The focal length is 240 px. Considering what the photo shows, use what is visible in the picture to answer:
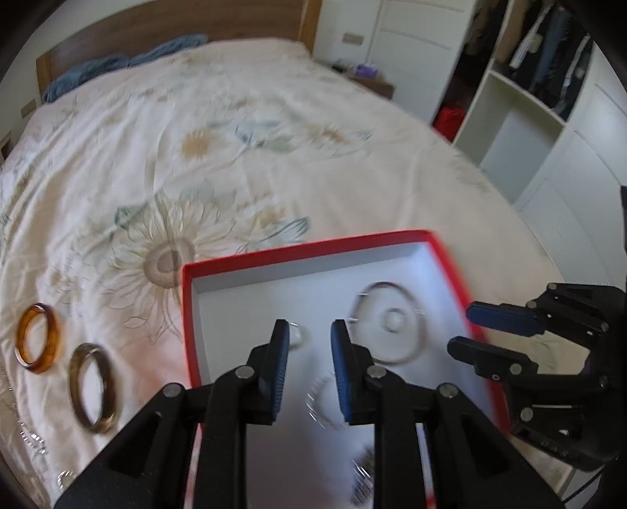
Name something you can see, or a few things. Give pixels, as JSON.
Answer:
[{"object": "brown bangle", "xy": [93, 387]}, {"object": "wardrobe", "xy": [540, 78]}, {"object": "amber bangle", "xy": [38, 338]}]

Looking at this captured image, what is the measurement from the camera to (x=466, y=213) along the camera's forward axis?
0.263 m

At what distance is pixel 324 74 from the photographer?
27.19 inches

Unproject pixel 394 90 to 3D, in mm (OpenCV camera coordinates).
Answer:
(573, -1182, 1253)

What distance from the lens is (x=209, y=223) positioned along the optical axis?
202 millimetres

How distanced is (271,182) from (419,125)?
422 millimetres

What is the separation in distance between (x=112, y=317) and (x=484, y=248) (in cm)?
38.1

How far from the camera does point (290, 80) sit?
0.559 meters

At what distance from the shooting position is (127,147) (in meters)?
0.269

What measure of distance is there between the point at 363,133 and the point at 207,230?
0.306 meters

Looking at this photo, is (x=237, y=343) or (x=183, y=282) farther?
(x=237, y=343)

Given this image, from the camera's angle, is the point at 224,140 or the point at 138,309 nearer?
the point at 138,309

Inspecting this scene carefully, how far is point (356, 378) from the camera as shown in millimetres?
76

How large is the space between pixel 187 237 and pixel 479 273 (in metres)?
0.294

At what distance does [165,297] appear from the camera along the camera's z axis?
0.530 feet

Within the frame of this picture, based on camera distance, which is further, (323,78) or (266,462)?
(323,78)

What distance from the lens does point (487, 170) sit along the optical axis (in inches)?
51.62

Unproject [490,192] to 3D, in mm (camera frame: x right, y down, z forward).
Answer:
(309, -123, 314)
